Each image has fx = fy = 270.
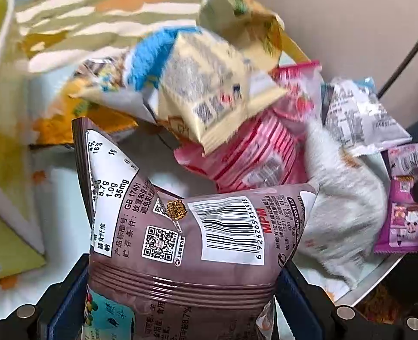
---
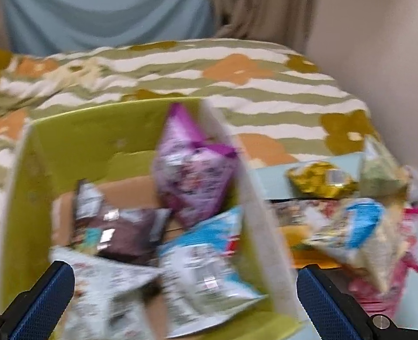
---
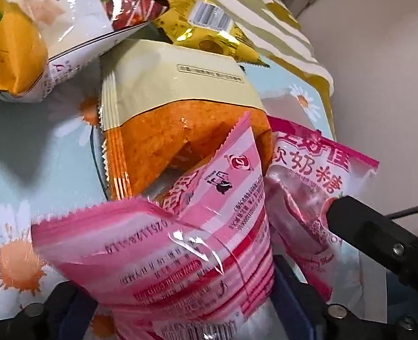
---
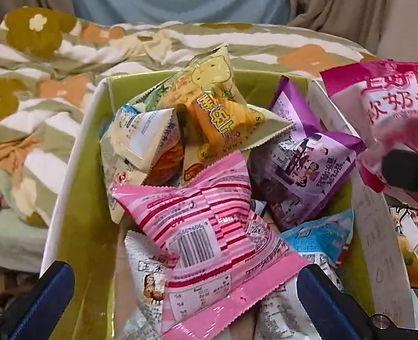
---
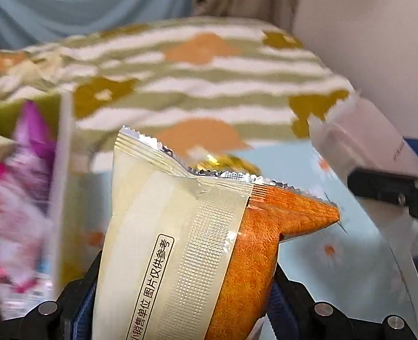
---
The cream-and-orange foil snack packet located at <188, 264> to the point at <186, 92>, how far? 74.5 centimeters
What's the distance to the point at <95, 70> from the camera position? 86.1 centimeters
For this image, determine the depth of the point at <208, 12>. 118.8 centimeters
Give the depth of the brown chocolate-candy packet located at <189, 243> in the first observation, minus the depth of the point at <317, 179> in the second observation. -29.0 centimeters
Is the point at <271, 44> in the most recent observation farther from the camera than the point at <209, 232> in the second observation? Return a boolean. True
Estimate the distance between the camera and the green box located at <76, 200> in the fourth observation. 19.0 centimeters
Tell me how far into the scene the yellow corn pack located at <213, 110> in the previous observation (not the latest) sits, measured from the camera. 20.9 centimeters
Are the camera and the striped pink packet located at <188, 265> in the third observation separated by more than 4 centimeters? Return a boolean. True
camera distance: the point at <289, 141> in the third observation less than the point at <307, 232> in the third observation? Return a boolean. False
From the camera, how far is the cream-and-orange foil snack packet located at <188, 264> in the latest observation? 7.9 centimeters
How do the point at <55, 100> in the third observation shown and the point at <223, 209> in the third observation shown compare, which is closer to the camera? The point at <223, 209> in the third observation shown
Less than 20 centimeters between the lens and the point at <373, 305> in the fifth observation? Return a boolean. False
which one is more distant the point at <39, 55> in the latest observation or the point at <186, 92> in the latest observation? The point at <39, 55> in the latest observation
